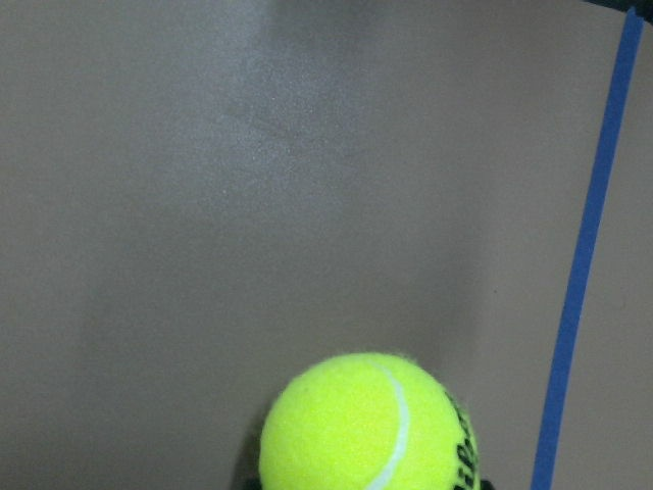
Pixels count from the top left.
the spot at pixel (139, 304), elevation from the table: 0.0 centimeters
